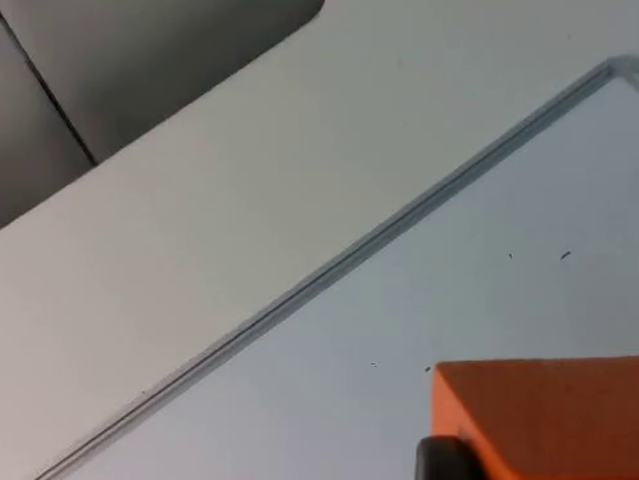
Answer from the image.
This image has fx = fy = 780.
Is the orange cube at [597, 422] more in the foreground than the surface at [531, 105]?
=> Yes
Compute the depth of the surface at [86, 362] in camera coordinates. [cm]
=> 58.3 centimetres
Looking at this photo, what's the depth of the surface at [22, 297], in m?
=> 0.616 metres
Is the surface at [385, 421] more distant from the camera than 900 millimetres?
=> No
